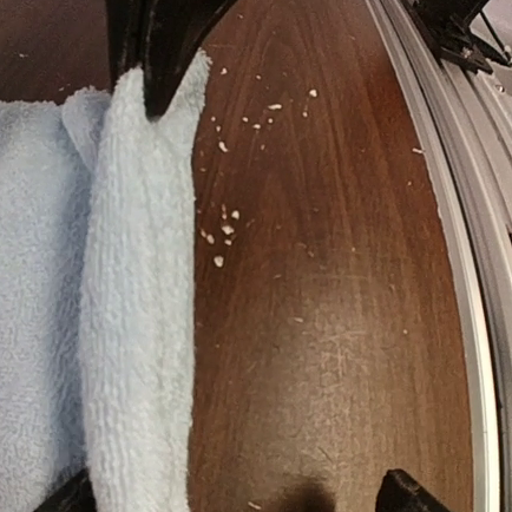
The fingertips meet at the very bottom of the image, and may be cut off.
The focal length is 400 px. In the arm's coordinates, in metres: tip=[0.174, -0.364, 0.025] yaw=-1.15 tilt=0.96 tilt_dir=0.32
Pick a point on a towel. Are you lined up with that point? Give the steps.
Towel: pixel (23, 230)
Going straight down, the gripper lands at: (234, 495)
Gap right in the picture ≈ -0.077 m
Gap up in the picture ≈ 0.077 m
Picture right, in the arm's axes = (cos(yaw), sin(yaw)) = (cos(-1.15), sin(-1.15)) = (0.408, -0.913)
Picture up, in the arm's axes = (-sin(yaw), cos(yaw)) = (0.913, 0.408)
Move = gap right × picture right + gap up × picture up = -0.077 × (0.408, -0.913) + 0.077 × (0.913, 0.408) = (0.039, 0.102) m
Target = tip + move = (0.174, -0.364) + (0.039, 0.102) = (0.213, -0.262) m
Length of the move = √(0.039² + 0.102²) = 0.109 m
Lined up (within 0.02 m)? 0.109 ≥ 0.02, so no
